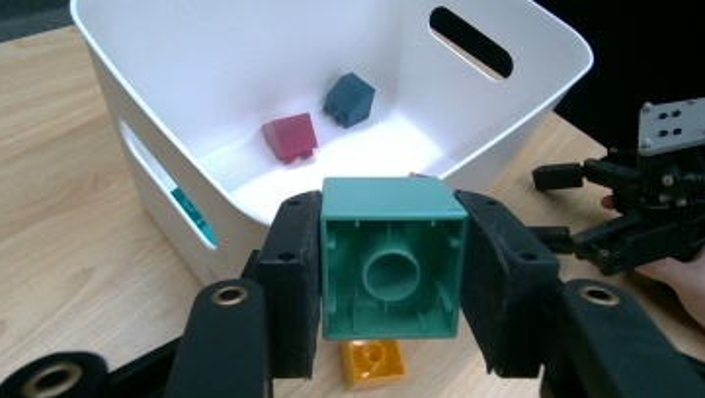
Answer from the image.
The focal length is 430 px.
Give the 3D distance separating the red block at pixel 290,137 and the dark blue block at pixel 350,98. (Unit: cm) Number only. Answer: 7.4
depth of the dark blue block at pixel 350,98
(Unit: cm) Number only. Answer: 37.0
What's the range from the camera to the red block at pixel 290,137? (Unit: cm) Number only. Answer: 32.9
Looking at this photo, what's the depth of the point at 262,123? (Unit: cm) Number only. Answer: 35.2
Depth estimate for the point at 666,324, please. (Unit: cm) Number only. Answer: 34.1
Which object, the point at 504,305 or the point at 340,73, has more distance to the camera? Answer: point at 340,73
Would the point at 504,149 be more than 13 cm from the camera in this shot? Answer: Yes
